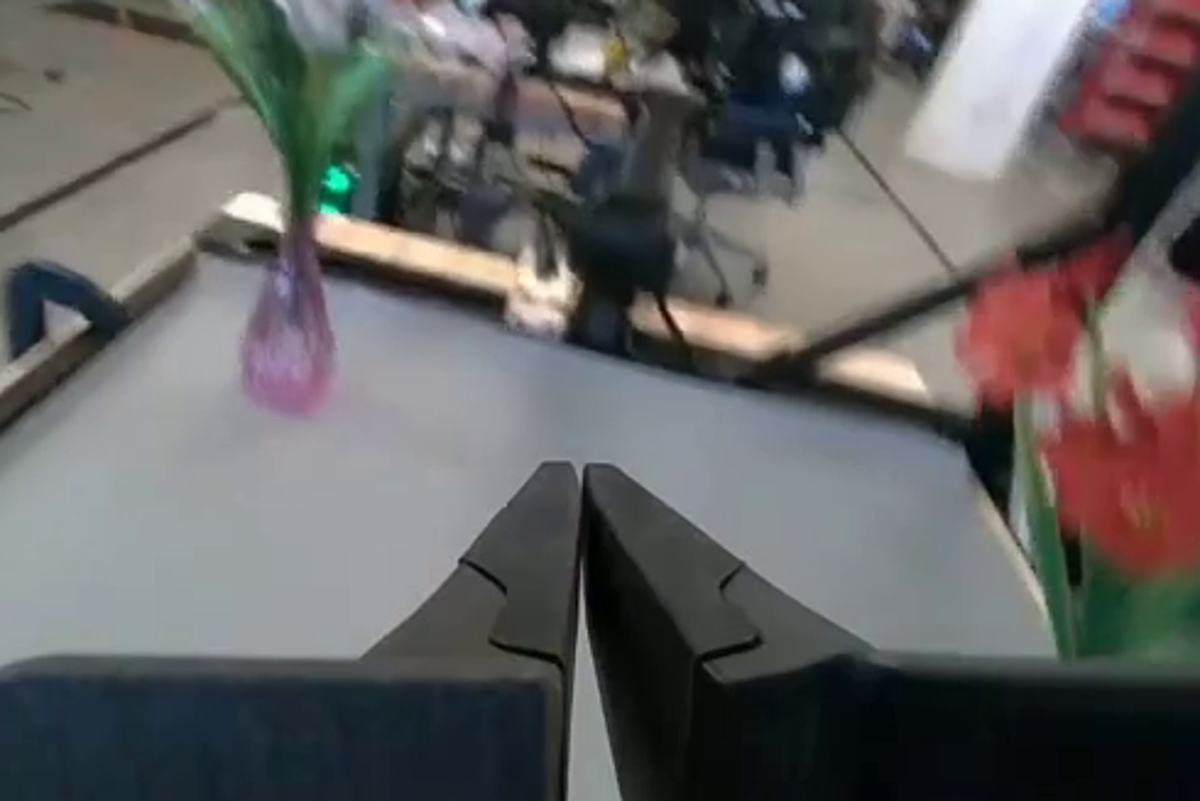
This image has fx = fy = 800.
How wide does the pink vase measure?
A) 3.3 cm B) 5.6 cm
-> B) 5.6 cm
Longest side of the pink vase — how long?
A) 64.0 cm B) 13.3 cm C) 37.9 cm D) 22.5 cm
-> B) 13.3 cm
The stem at pixel (1049, 554) or the pink vase: which one is farther away from the camera?
A) the pink vase B) the stem
-> A) the pink vase
